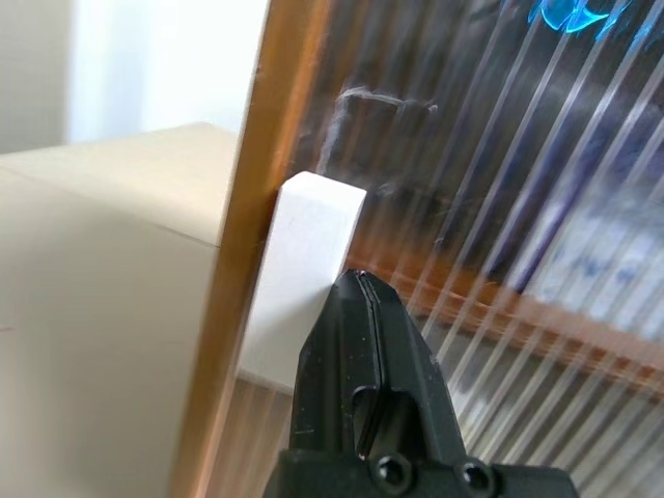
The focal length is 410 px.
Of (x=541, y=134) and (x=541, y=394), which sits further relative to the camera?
(x=541, y=394)

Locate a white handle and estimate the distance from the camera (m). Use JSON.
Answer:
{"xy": [301, 280], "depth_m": 0.095}

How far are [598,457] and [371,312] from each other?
4.14 inches

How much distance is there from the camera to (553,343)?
11.6 cm

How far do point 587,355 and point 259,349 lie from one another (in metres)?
0.09

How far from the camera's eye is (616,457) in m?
0.13

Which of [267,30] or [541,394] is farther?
[541,394]

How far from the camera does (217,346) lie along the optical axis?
11.4 centimetres

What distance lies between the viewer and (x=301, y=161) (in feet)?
0.33

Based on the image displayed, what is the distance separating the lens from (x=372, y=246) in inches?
4.30

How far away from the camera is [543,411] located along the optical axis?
0.411 ft

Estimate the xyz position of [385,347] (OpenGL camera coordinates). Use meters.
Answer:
(0.009, -0.018, -0.074)

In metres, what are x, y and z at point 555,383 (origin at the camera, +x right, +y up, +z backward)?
(0.066, -0.040, -0.120)

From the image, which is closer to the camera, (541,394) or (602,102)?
(602,102)

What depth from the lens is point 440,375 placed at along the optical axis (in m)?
0.07

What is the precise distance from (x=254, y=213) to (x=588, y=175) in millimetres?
82

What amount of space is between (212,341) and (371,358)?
5.9 cm

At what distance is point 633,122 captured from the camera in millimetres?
90
